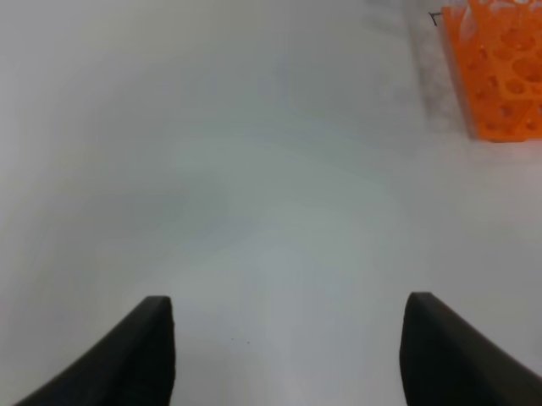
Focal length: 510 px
[request] Could you work out the distance between the surface at <428, 351> and the orange test tube rack located at <500, 77>, in metres? Return JSON.
[reply] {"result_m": 0.387}
[request] What is the depth value of the surface at <179, 211>, in metres? Return JSON.
[reply] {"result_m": 0.412}
[request] Camera distance of the orange test tube rack located at <500, 77>, in metres? Return JSON.
[reply] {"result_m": 0.432}
[request] Compute the depth of the surface at <428, 351> in camera coordinates. Use metres. Return JSON.
[reply] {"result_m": 0.106}
[request] How much further from the lens than the surface at <6, 391> is the surface at <434, 275>, in metres? Return JSON.
[reply] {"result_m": 0.053}
[request] How far does the camera sit from the surface at <295, 202>, in metres? Return JSON.
[reply] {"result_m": 0.420}
[request] Can you tell if the surface at <52, 241> is closer to the camera than the surface at <82, 117>? Return JSON.
[reply] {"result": true}
